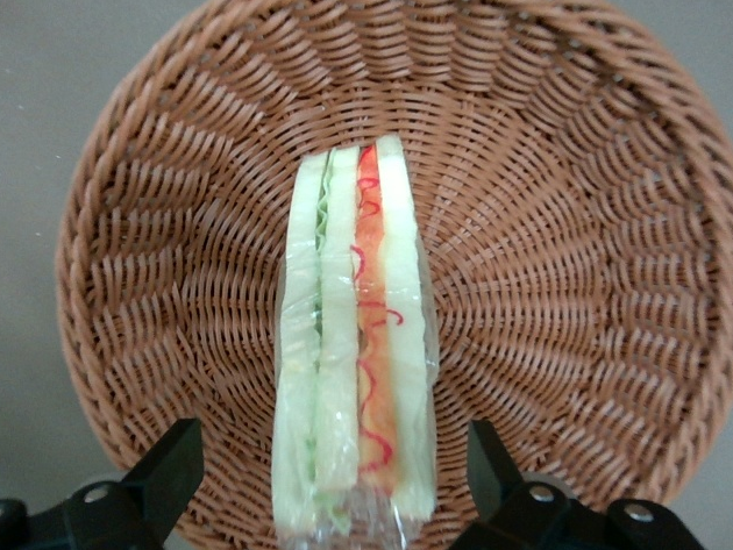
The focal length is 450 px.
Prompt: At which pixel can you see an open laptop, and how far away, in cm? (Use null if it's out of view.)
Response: null

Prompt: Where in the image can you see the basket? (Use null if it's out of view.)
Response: (578, 230)

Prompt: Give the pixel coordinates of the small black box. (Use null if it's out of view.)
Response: null

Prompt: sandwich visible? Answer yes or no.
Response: Yes.

